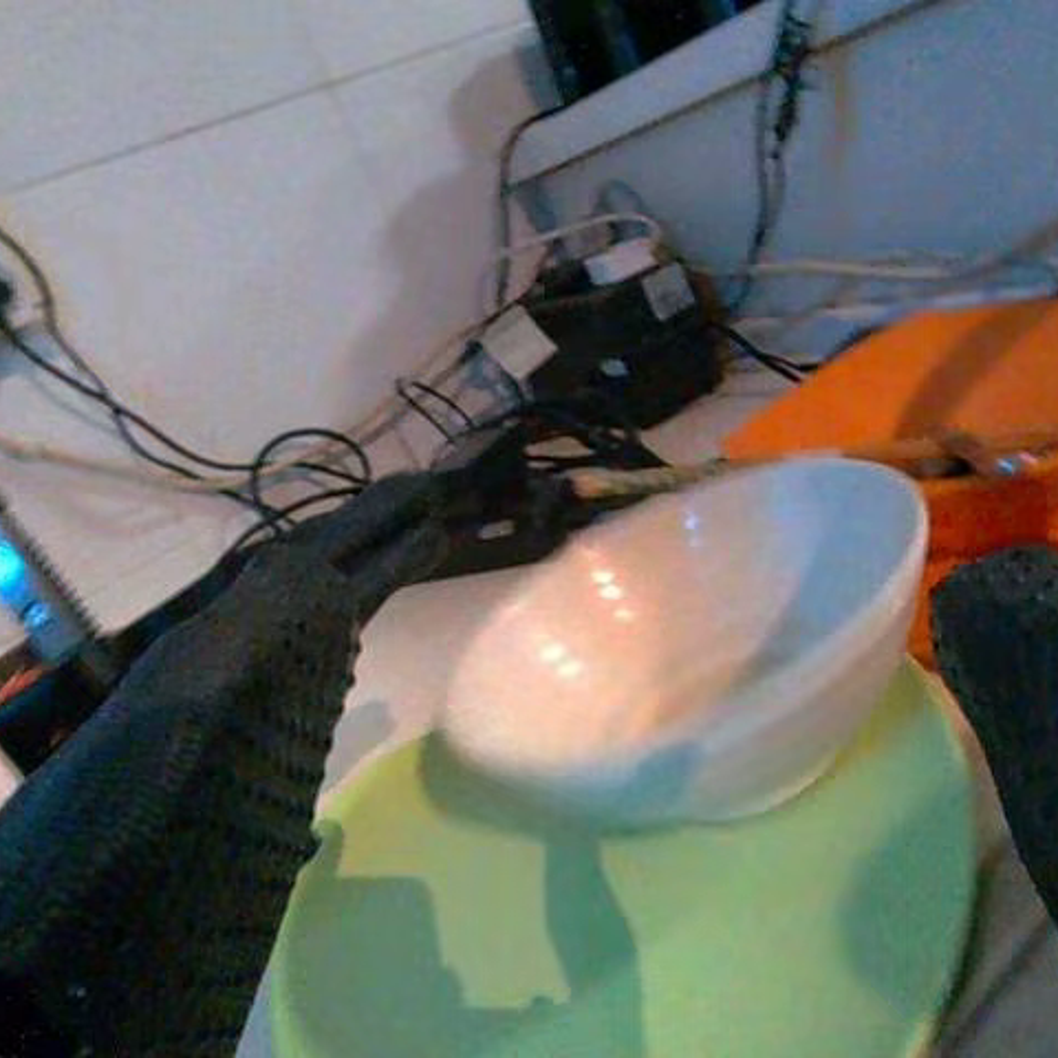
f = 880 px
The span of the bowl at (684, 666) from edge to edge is 0.14 m.
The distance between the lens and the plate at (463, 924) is 0.28 m.
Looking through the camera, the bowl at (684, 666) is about 0.31 m away.
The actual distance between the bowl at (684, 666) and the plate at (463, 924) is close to 0.11 m.
